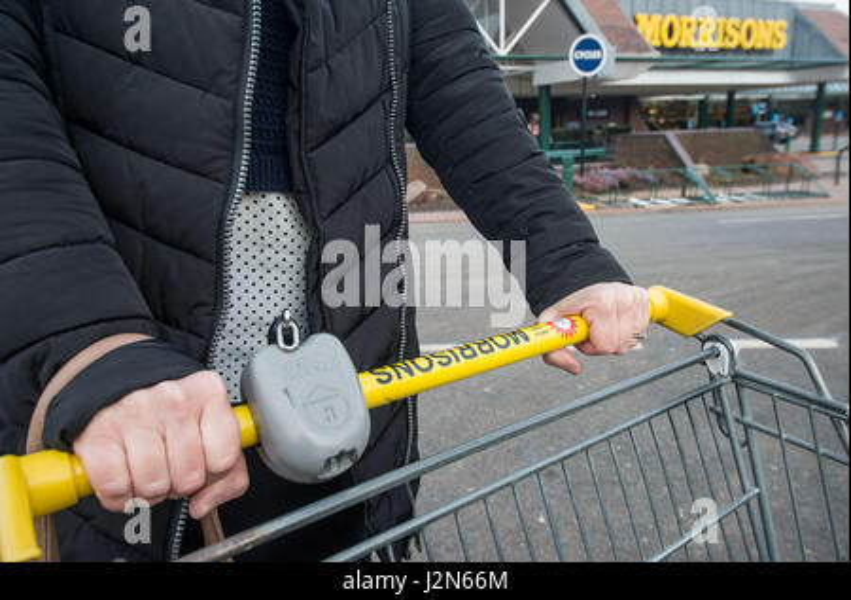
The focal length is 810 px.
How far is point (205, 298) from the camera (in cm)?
67.0
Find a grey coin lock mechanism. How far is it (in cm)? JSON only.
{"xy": [307, 407], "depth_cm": 54.5}
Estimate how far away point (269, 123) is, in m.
0.692
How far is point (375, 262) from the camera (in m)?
0.758
